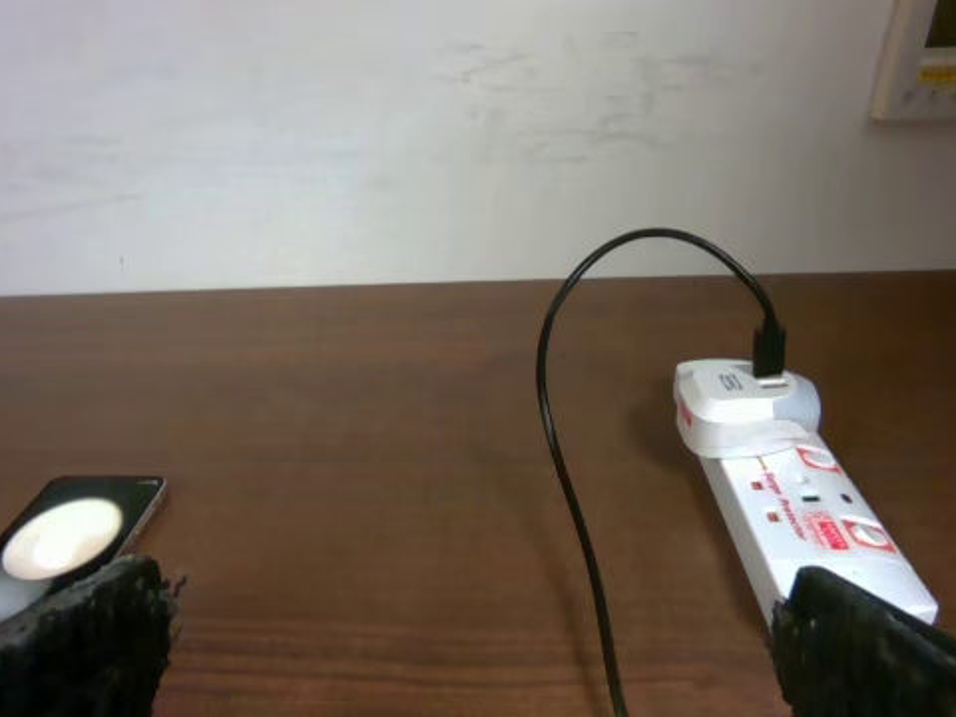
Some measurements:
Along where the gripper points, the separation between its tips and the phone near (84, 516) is 20.9 cm.
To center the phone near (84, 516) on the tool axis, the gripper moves 21.7 cm left and 15.3 cm down.
